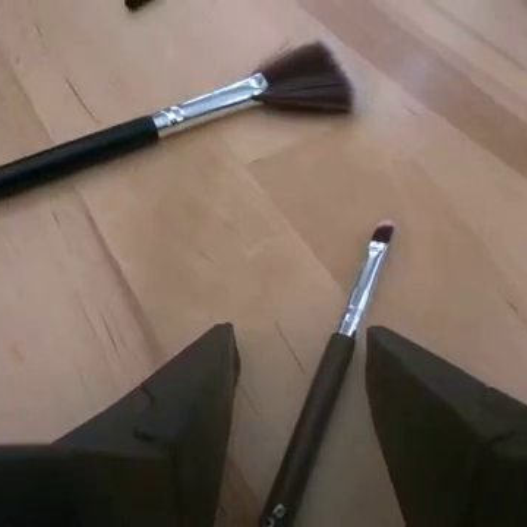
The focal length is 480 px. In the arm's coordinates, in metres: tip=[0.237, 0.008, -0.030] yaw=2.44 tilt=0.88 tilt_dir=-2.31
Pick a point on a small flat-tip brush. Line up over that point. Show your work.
Small flat-tip brush: pixel (337, 344)
Going straight down, the gripper lands at: (302, 348)
Error right in the image ≈ 0.006 m
Error up in the image ≈ -0.001 m
Image right, in the arm's axes = (cos(yaw), sin(yaw)) = (cos(2.44), sin(2.44)) = (-0.764, 0.645)
Image up, in the arm's axes = (-sin(yaw), cos(yaw)) = (-0.645, -0.764)
Move = error right × image right + error up × image up = 0.006 × (-0.764, 0.645) + (-0.001) × (-0.645, -0.764) = (-0.004, 0.005) m
New position = tip + move = (0.237, 0.008) + (-0.004, 0.005) = (0.233, 0.013) m
Length of the move = √((-0.004)² + 0.005²) = 0.006 m
Lined up to begin with (within 0.02 m)? 0.006 < 0.02, so yes
